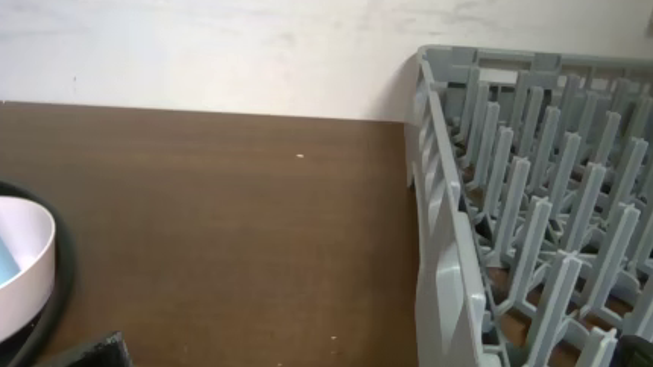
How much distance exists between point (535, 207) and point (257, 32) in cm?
40.1

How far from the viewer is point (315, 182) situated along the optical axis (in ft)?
1.596

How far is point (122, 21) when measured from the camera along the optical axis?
583 millimetres

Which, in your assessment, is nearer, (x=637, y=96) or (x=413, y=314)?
(x=413, y=314)

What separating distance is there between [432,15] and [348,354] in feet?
1.298

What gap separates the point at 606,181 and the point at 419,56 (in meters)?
0.232

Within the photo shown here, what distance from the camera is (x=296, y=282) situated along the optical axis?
36.3cm

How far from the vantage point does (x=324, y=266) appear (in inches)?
14.95

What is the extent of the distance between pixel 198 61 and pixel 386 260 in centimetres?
35.8

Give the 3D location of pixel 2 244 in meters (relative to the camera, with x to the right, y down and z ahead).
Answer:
(-0.200, 0.038, 0.320)

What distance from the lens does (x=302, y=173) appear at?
1.644 ft

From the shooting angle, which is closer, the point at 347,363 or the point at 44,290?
the point at 347,363

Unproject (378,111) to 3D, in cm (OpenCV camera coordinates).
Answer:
(6.7, -9.0, 61.2)

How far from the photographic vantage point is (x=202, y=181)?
19.15 inches

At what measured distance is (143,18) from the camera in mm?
579

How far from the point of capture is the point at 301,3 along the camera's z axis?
0.554 meters

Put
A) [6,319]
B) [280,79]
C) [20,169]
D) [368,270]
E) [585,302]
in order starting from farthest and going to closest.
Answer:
1. [280,79]
2. [20,169]
3. [368,270]
4. [585,302]
5. [6,319]

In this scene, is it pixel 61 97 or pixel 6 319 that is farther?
pixel 61 97

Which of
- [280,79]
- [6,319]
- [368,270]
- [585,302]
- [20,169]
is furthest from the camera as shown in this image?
[280,79]

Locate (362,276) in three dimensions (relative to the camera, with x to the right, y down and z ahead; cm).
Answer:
(2.7, 7.0, 36.9)

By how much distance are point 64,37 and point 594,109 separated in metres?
0.617

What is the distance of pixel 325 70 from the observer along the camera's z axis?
59.1 cm

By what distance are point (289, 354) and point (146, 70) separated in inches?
17.08
